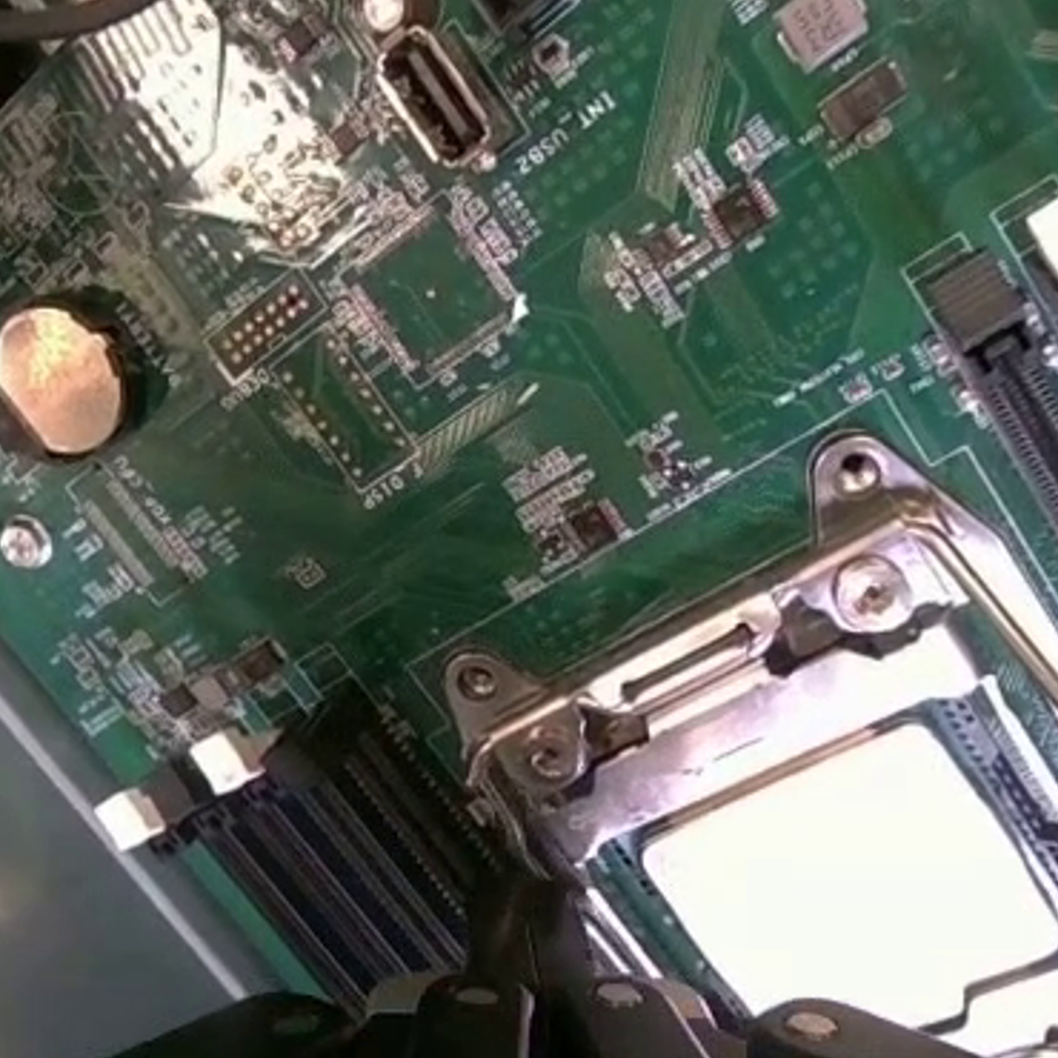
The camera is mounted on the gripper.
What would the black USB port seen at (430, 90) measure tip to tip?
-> 1.5 centimetres
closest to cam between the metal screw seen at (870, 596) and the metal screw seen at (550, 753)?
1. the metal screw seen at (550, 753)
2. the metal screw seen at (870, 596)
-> 2
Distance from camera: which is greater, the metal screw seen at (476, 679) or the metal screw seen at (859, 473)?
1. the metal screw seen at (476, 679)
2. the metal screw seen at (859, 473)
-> 1
